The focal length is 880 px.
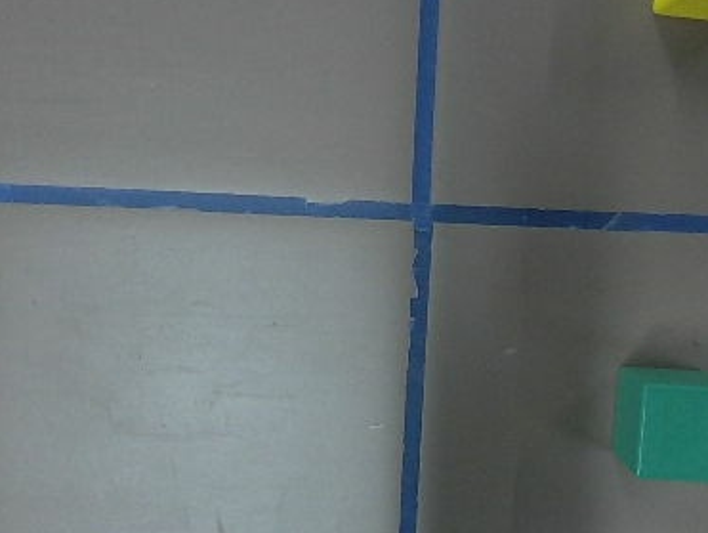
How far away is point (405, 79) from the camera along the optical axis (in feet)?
1.550

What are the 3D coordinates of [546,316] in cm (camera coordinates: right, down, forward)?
(10.5, 2.7, 47.8)

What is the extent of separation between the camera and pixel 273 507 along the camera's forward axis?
491 mm

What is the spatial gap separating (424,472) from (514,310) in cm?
10.3

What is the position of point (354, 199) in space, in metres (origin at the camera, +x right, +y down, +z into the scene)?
(0.000, -0.036, 0.478)

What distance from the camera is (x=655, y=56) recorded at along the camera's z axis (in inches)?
18.38

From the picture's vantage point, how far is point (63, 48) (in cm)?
47.8

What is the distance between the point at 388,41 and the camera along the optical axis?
47.1cm

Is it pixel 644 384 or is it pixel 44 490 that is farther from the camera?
pixel 44 490

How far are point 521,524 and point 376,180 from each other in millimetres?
208

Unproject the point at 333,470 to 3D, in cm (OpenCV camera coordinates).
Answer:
(-1.2, 11.4, 48.9)

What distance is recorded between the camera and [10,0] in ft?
1.565

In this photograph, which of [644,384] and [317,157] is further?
[317,157]

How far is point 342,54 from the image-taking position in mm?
473

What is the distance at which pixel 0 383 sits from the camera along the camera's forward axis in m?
0.492

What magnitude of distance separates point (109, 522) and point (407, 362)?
0.620ft

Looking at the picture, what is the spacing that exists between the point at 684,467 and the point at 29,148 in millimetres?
377

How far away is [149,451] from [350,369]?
12.0 centimetres

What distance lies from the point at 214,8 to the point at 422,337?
20.5 centimetres

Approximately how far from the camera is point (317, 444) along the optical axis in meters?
0.488
